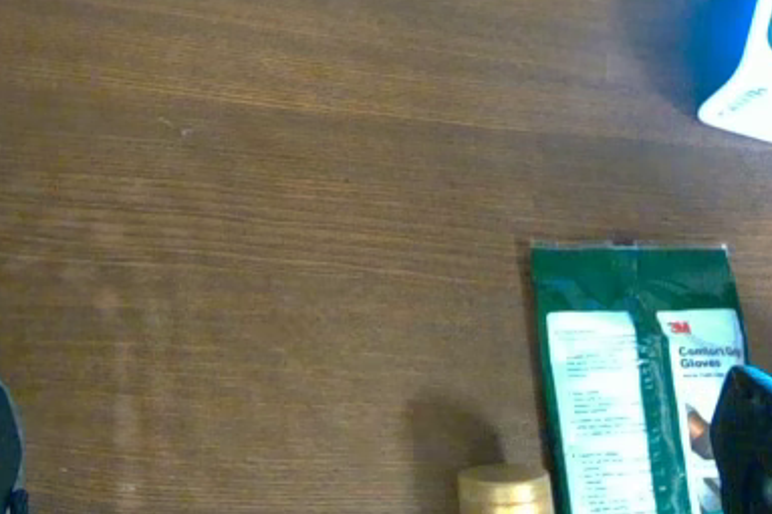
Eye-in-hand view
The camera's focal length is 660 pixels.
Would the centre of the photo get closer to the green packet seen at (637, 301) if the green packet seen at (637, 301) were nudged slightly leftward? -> yes
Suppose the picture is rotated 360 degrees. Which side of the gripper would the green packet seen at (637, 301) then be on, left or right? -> right
